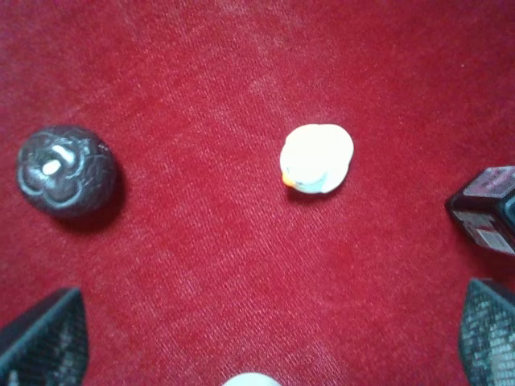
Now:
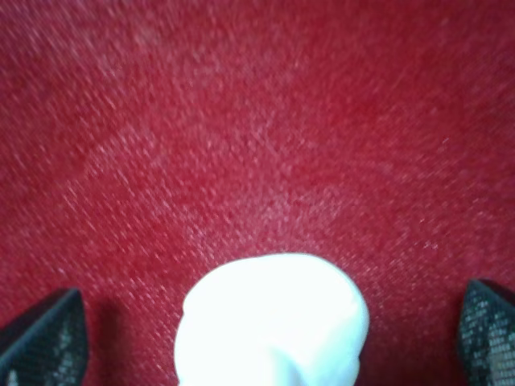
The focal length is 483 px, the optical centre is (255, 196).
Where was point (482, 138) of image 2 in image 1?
[404, 94]
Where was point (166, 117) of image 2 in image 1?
[282, 72]
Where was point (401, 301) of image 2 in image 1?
[366, 154]
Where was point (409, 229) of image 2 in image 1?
[373, 127]
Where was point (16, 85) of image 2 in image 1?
[225, 54]
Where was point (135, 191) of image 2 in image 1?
[266, 100]
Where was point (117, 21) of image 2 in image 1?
[267, 33]
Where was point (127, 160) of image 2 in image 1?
[264, 88]
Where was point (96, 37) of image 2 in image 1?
[259, 38]
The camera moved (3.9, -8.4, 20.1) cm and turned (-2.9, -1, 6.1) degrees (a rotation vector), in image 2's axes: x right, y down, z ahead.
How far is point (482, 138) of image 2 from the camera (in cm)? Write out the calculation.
Match in image 1: (404, 94)
Lens distortion: small
Corrected for the turn = (404, 94) rotated by (2.9, 1, -6.1) degrees = (402, 51)
Shift in y = 51 − 138 = -87 px
Pixels from centre = 51 − 196 = -145 px
Depth = (focal length × move down − pixels from centre × move ahead) ÷ shift = (483 × (-8.4) − (-145) × 20.1) ÷ (-87) = (-4057.2 − (-2914.5)) ÷ (-87) = -1142.7 ÷ (-87) = 13.1 cm
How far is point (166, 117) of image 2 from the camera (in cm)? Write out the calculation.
Match in image 1: (282, 72)
Lens distortion: small
Corrected for the turn = (282, 72) rotated by (2.9, 1, -6.1) degrees = (276, 43)
Shift in x = 276 − 166 = 110 px
Pixels from centre = 276 − 255 = 21 px
Depth = (focal length × move right − pixels from centre × move ahead) ÷ shift = (483 × 3.9 − 21 × 20.1) ÷ 110 = (1883.7 − 422.1) ÷ 110 = 1461.6 ÷ 110 = 13.3 cm
